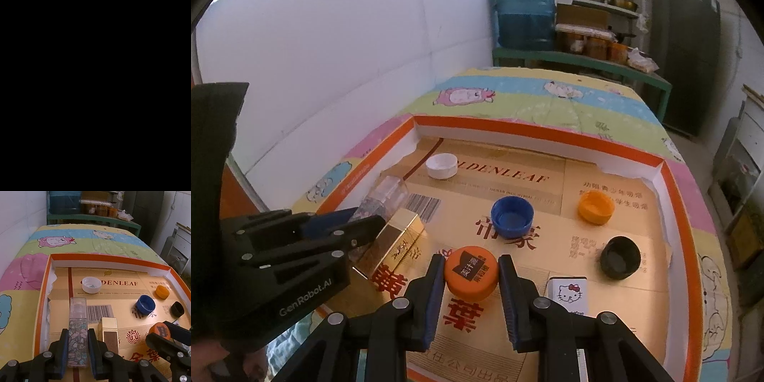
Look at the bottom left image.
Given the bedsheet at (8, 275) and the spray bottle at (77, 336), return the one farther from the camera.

It's the bedsheet.

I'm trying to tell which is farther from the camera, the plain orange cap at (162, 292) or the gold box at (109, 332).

The plain orange cap is farther.

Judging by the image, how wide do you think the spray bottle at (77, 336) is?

I'd estimate 1.9 cm.

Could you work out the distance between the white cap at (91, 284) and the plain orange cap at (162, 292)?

approx 14.6 cm

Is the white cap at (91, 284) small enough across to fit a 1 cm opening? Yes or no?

No

